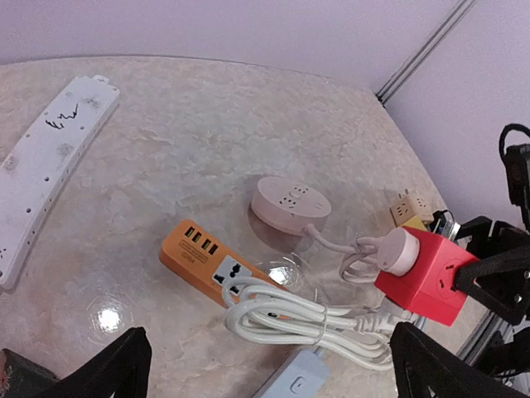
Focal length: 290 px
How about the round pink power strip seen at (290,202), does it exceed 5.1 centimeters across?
yes
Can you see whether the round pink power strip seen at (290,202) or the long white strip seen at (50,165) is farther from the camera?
Probably the round pink power strip.
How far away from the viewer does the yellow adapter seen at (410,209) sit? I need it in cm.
I'd say 47.8 centimeters.
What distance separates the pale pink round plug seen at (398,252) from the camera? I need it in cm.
Maybe 19.7 centimeters.
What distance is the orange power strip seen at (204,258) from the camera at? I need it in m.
About 0.296 meters.
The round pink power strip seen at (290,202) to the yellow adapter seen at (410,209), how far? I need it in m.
I get 0.248 meters.
